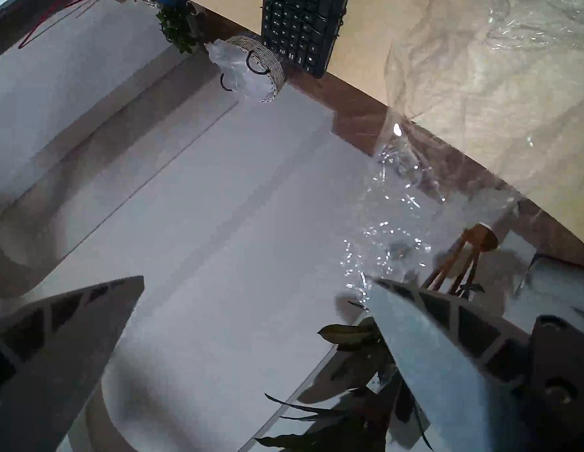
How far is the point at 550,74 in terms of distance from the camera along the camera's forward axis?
11.87 inches

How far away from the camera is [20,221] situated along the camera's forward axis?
1.808m

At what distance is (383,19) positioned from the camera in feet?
1.274

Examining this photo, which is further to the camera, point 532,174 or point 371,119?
point 371,119

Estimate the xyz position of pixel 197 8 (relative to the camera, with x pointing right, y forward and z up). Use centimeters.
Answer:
(-60.5, 185.4, 142.7)

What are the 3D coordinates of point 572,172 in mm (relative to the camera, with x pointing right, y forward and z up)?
(356, 366, 61)

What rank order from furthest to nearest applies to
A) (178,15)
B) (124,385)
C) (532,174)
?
(178,15), (124,385), (532,174)

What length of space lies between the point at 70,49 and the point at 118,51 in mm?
488

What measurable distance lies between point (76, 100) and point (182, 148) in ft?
2.827

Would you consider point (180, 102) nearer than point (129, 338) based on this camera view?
No

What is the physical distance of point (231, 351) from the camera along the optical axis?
1.584 metres

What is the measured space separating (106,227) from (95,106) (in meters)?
0.940

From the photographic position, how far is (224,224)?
1.637m

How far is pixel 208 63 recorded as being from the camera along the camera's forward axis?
225.8 centimetres

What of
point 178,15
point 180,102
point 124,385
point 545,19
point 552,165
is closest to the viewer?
point 545,19

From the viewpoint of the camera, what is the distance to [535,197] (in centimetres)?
44.0

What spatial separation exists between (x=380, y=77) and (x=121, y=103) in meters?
2.187

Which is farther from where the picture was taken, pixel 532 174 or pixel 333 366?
pixel 333 366

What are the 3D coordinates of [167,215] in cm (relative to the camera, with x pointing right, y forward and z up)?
(-65.0, 162.7, 4.7)

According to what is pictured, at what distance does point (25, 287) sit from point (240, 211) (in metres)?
1.397

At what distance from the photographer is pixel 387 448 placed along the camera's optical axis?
1.302m

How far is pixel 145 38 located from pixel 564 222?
2.672 metres

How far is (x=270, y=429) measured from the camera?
1.292 metres
